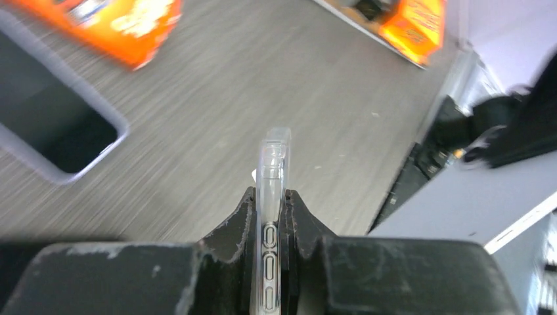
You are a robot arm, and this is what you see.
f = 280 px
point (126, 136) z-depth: 29.1 centimeters.
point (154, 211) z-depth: 29.2 centimeters.
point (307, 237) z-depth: 8.2 centimeters.
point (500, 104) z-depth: 43.8 centimeters.
